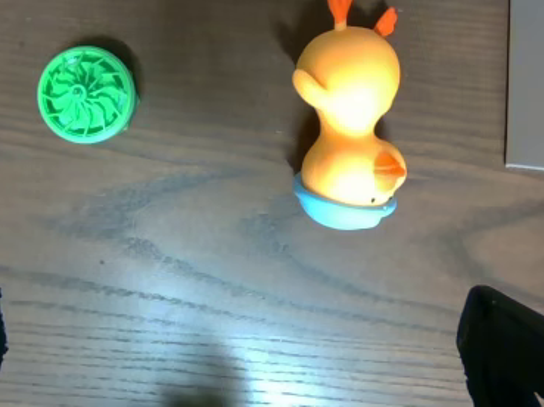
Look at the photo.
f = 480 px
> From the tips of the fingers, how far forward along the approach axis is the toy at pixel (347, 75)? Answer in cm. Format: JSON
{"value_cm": 15.3}
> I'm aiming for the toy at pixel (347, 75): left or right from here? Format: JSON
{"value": "right"}
